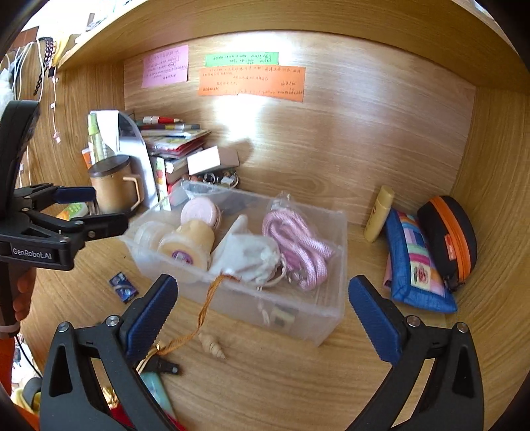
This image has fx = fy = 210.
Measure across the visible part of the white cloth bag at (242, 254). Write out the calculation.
True size ≈ 7.6 cm
Edges: (222, 240), (273, 277)
Size in the image = √((273 - 222)² + (277 - 240)²) = 63 px
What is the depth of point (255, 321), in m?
0.203
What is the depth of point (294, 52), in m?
0.250
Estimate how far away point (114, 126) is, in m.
0.234
